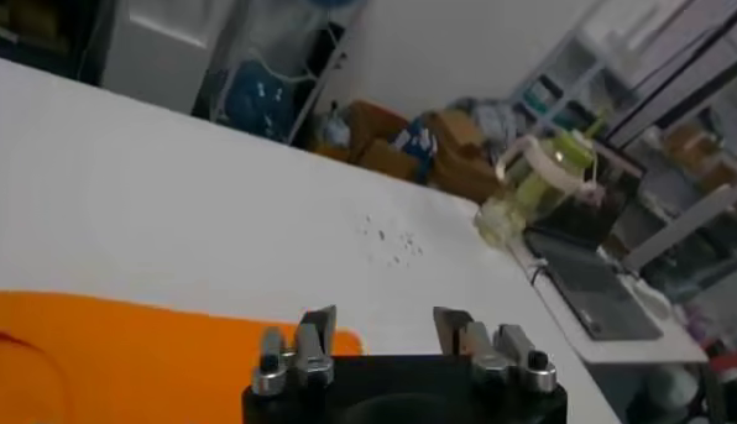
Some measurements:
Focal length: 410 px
In this picture, how far from the camera is the green bottle? Measure in millimetres. Tell me briefly. Answer: Estimated at 683 mm.
How far is the point at (x=471, y=127) from where the picture was taken? Measure in millimetres. Tell me briefly. Answer: 2334 mm, roughly.
